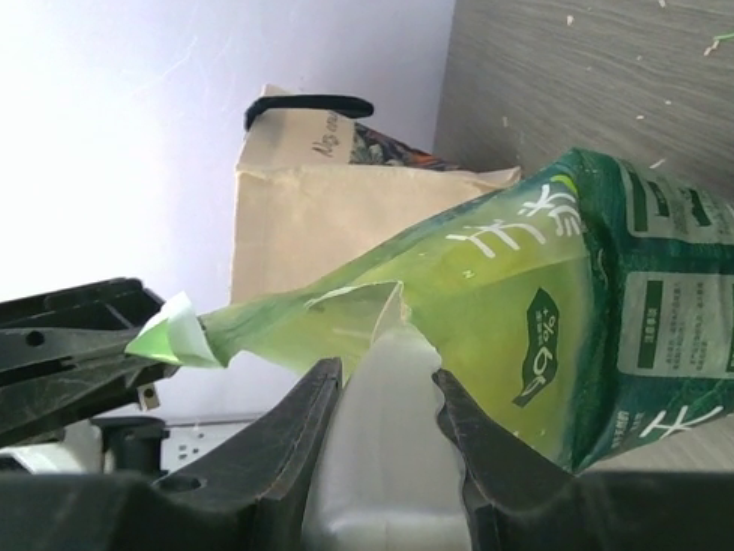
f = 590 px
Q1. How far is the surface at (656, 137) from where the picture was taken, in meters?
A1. Estimated at 0.364 m.

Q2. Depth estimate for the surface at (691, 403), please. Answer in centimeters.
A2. Its depth is about 25.5 cm.

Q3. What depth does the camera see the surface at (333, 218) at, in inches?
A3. 21.5 in or so.

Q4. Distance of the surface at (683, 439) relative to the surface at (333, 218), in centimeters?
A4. Around 33.8 cm, point to point.

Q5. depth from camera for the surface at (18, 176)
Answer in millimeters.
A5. Looks like 780 mm.

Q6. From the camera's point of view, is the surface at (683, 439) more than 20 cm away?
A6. Yes

